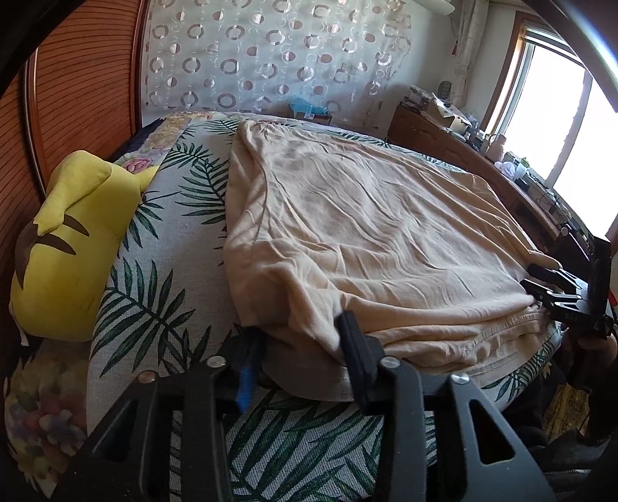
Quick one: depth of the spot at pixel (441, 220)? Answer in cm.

24 cm

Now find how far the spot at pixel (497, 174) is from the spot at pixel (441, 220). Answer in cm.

135 cm

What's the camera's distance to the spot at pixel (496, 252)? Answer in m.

0.23 m

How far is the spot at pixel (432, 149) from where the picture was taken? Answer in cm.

151 cm

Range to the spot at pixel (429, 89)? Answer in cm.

164 cm

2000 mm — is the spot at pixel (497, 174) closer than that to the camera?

Yes

